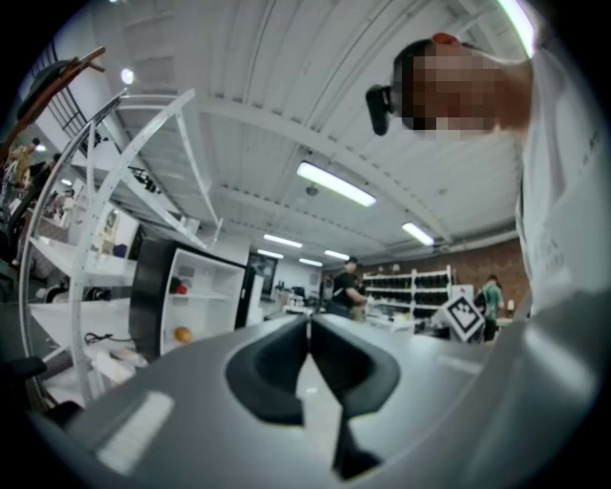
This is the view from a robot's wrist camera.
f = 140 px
Query: Checking: how far is the fridge near (195, 302) from my camera right now?
Result: roughly 2.0 feet
Query: What depth would a depth sensor at the camera report for pixel (405, 325)?
Result: roughly 6.0 feet
Query: What's the as-the-crow-flies distance from the fridge near (195, 302) to pixel (425, 245)?
Result: roughly 16.2 feet
Query: Assess if pixel (262, 140) is at a larger distance from the camera than pixel (375, 244). Write 1 for yes and 0 for no.
Result: 0
Query: how far between pixel (373, 141) and pixel (327, 260)
Result: roughly 14.2 feet
Query: Pixel (425, 245) vs pixel (327, 260), which is nearer the lens?
Result: pixel (425, 245)
